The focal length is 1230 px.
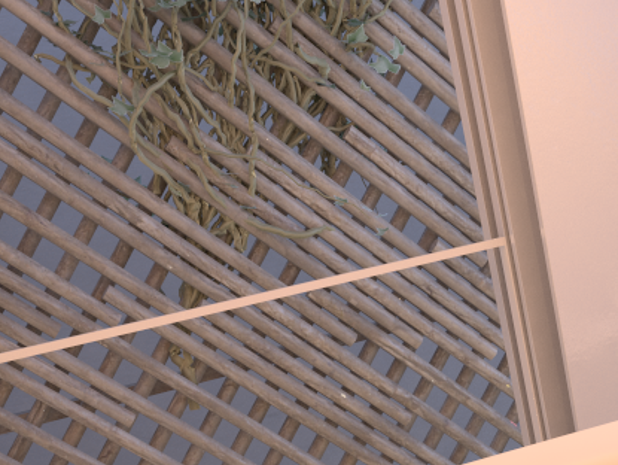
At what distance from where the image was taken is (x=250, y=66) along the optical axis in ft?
9.19

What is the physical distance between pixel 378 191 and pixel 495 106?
5.35ft

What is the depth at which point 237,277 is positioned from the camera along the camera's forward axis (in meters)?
2.73

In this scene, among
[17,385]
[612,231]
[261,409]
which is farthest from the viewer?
[261,409]

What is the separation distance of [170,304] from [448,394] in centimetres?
65

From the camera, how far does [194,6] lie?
2.76m

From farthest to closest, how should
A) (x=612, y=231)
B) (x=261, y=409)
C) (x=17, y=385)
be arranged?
(x=261, y=409) > (x=17, y=385) > (x=612, y=231)

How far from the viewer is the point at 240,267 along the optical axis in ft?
8.97

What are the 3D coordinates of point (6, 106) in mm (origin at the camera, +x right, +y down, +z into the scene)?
(-548, -198, 2618)

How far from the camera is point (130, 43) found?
2681 millimetres

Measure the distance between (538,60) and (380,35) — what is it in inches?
66.1

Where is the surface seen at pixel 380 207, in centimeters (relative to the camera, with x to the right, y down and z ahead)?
(23, -7, 428)

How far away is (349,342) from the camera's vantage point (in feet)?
9.18

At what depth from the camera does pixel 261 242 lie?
2814 mm

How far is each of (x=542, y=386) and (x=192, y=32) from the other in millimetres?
1607

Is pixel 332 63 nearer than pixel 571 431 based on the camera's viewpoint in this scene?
No

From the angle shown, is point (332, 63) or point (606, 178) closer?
point (606, 178)

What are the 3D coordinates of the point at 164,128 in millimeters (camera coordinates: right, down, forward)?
(-276, -177, 2722)

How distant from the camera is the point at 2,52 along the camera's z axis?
263 cm

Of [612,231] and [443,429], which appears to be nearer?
[612,231]

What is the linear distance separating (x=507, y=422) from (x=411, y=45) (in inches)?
31.9

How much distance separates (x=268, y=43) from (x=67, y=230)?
4.83 ft

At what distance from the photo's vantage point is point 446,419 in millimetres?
2858
